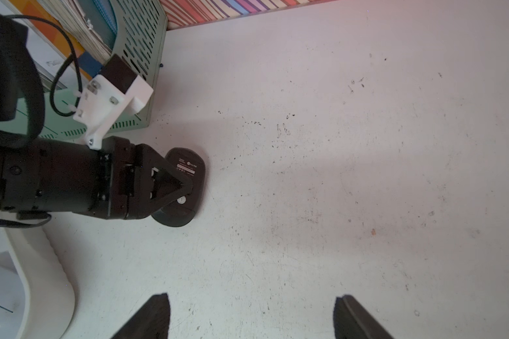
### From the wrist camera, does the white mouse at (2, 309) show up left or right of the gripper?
left

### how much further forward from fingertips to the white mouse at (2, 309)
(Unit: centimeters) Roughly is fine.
9 centimeters

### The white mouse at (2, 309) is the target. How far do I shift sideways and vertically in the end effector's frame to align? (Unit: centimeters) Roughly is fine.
left 27 centimeters, down 13 centimeters

